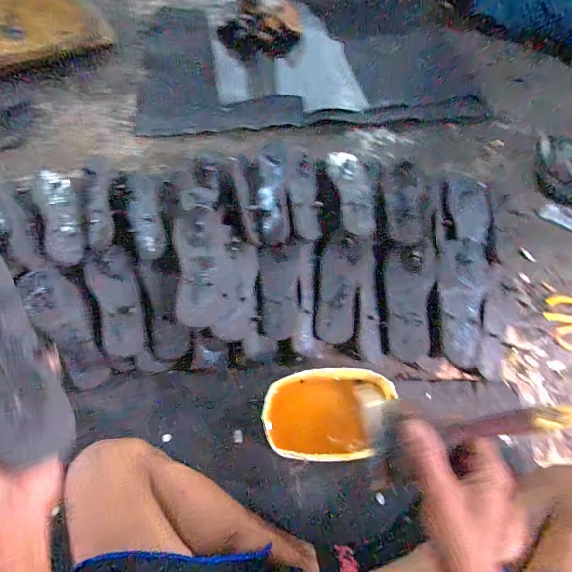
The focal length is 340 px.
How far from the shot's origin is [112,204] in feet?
2.318

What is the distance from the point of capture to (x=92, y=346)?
2.003ft

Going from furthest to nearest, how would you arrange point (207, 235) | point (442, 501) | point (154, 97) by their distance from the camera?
point (154, 97)
point (207, 235)
point (442, 501)

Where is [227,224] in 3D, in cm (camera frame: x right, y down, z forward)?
(-11.9, -12.6, 70.3)

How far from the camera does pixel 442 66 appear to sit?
3.216 feet

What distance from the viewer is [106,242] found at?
0.682 metres

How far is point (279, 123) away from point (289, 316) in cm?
61.9

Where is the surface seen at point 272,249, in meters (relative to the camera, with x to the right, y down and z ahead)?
(-0.027, -0.074, 0.694)

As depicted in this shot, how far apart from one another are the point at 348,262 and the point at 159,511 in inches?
19.72

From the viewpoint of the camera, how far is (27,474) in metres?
0.242

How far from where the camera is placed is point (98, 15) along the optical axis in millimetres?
1150

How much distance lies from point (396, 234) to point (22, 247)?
72.1 centimetres

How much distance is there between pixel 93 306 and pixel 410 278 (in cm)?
59.3

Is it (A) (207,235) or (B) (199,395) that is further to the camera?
(A) (207,235)

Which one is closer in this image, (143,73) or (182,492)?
(182,492)

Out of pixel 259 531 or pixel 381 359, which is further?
pixel 381 359

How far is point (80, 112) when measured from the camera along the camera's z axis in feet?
3.446

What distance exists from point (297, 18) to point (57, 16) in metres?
0.801

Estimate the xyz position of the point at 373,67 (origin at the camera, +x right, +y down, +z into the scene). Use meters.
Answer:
(0.294, -0.733, 1.155)

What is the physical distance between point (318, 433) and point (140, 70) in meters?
1.235

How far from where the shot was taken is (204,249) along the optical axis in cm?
66.2

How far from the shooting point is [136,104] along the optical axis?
1.089 m

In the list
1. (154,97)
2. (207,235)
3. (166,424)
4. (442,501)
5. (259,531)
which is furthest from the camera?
(154,97)
